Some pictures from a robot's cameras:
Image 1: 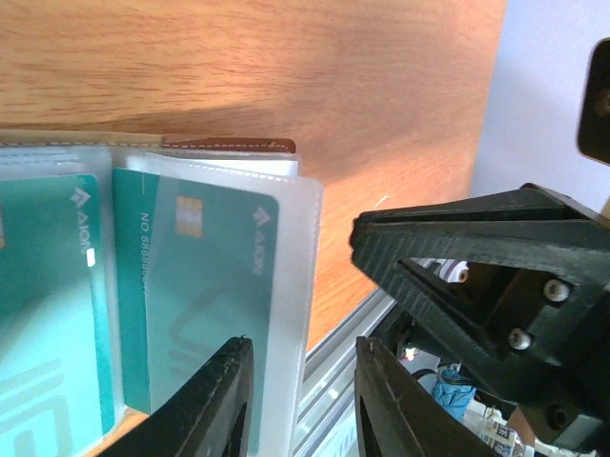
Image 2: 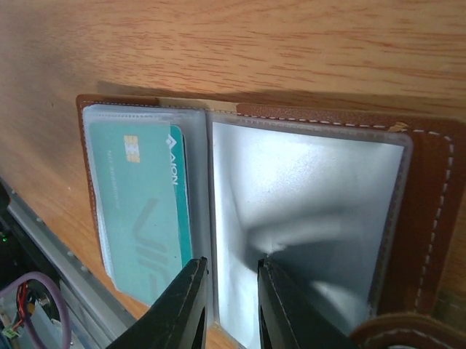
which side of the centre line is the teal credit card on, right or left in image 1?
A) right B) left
B
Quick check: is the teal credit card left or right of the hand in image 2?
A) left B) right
A
